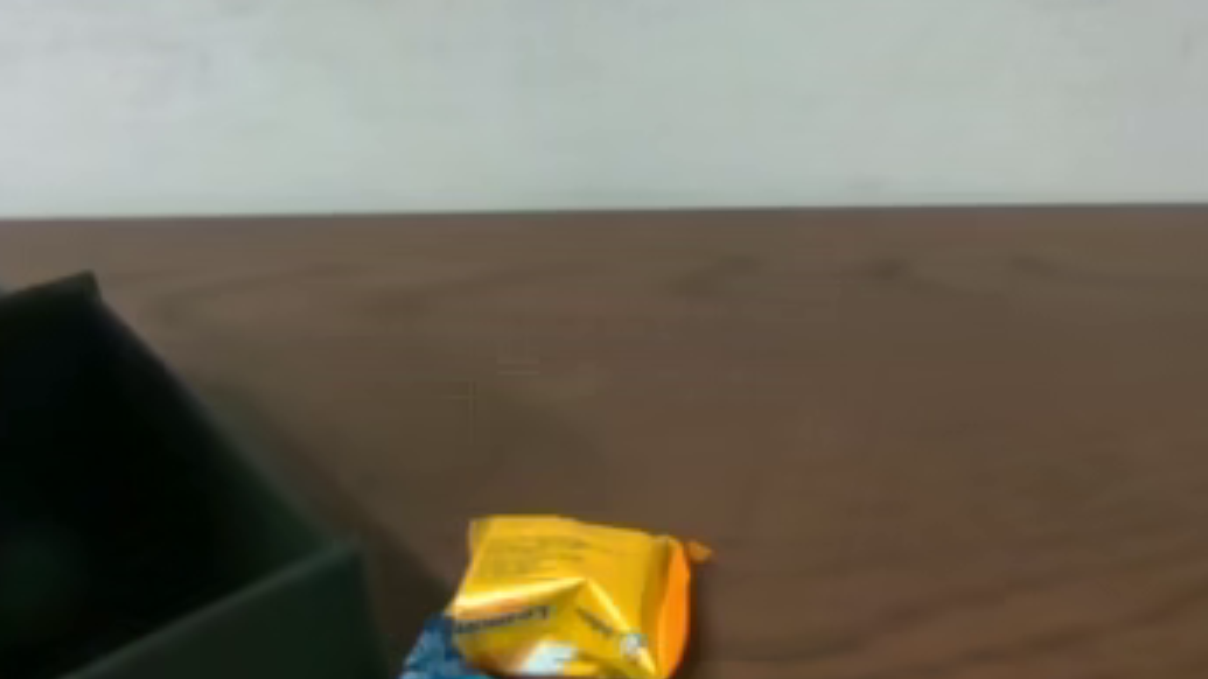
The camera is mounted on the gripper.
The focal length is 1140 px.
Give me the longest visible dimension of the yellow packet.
6.2 centimetres.
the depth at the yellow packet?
30.8 centimetres.
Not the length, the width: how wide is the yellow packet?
4.1 centimetres.
